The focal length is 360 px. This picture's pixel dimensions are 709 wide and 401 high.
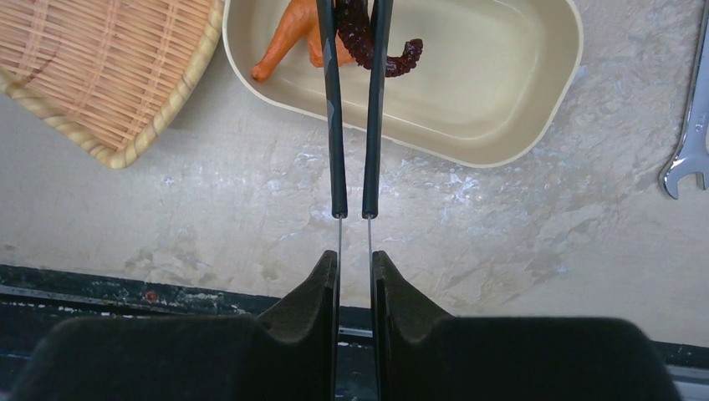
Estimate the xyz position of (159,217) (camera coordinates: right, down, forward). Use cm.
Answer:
(-16.1, 1.0, 28.8)

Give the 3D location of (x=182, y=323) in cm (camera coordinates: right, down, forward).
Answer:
(-1.7, 1.1, 3.4)

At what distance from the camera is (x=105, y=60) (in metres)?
0.230

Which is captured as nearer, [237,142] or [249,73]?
[249,73]

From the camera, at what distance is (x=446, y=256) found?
0.954 ft

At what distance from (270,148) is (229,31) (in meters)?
0.086

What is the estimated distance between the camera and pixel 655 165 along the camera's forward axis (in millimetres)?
256

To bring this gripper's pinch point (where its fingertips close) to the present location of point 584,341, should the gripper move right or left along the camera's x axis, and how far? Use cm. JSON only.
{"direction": "right", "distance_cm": 2.2}

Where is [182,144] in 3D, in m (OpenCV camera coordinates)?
(-0.131, -0.044, 0.264)

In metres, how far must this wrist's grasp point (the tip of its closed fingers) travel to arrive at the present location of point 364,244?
0.141

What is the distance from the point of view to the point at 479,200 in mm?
271

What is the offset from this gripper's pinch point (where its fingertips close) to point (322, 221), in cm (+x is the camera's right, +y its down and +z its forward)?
(-2.8, -1.3, 13.5)

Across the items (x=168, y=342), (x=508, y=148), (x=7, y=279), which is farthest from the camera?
(x=7, y=279)

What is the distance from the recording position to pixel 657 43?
22.6 cm

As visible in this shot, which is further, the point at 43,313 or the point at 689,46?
the point at 43,313

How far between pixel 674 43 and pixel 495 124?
0.118m

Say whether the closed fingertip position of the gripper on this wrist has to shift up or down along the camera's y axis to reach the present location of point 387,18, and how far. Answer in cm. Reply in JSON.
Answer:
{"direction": "up", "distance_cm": 10.1}

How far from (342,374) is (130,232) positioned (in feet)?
0.733

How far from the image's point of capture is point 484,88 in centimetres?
23.7

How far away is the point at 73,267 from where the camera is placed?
0.310 m

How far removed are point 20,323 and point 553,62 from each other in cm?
48.6

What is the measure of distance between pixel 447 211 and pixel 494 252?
53mm

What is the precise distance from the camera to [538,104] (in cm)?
22.1

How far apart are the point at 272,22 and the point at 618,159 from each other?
254 mm

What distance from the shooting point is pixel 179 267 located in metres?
0.306

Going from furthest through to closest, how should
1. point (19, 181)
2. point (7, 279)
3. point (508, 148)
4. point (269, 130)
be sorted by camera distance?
1. point (7, 279)
2. point (19, 181)
3. point (269, 130)
4. point (508, 148)

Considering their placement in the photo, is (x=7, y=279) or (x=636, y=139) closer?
(x=636, y=139)
